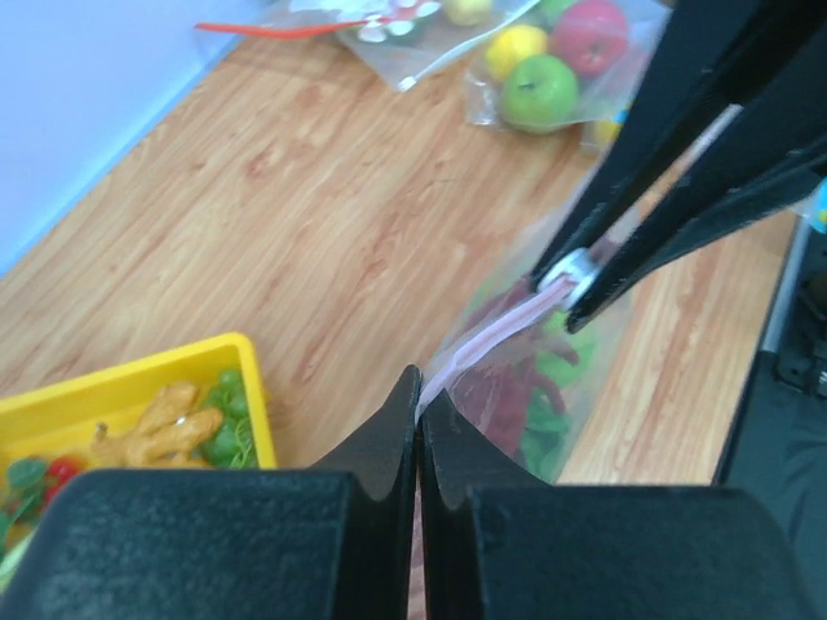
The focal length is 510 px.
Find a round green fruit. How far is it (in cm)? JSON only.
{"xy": [540, 91], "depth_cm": 52.5}
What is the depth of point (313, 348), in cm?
48.3
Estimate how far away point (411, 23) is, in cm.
57.7
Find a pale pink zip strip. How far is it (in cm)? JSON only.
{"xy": [518, 319], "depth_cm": 11.6}
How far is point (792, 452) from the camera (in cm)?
42.7
